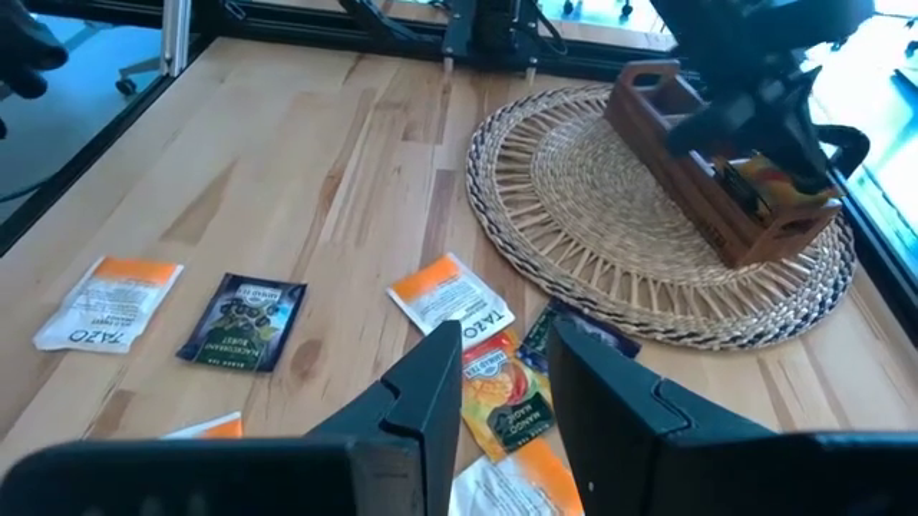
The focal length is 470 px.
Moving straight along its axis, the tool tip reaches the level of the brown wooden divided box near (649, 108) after 40.1 cm.
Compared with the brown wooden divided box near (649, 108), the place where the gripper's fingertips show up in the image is lower.
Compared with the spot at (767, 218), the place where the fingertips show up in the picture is lower.
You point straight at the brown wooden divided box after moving 17.4 cm right and 3.6 cm up.
